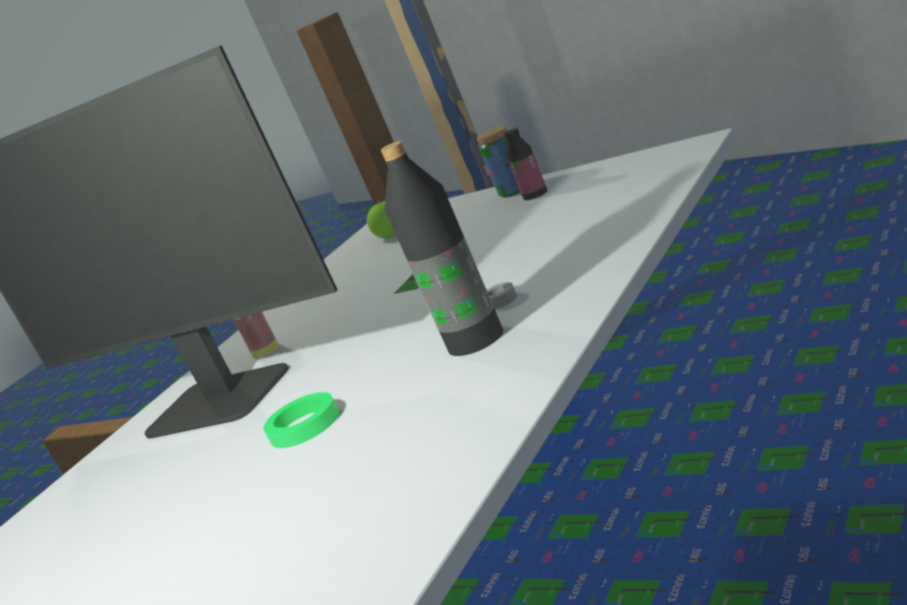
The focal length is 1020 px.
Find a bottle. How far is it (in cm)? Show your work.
Pixel: (438, 255)
Opposite edges: (391, 143), (478, 351)
Size in the image = √((478 - 391)² + (351 - 143)²) = 225 px
Physical size ≈ 31.6 cm
Depth = focal length × physical size / size in the image = 1020 × 31.6 / 225 = 143.3 cm
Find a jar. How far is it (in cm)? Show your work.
Pixel: (498, 161)
Opposite edges: (491, 130), (506, 197)
Size in the image = √((506 - 491)² + (197 - 130)²) = 69 px
Physical size ≈ 14.4 cm
Depth = focal length × physical size / size in the image = 1020 × 14.4 / 69 = 212.9 cm
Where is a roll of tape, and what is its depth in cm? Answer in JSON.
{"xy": [502, 294], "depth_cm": 156.2}
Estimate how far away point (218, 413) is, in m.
1.61
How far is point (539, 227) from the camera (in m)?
1.86
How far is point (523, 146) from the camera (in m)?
2.01
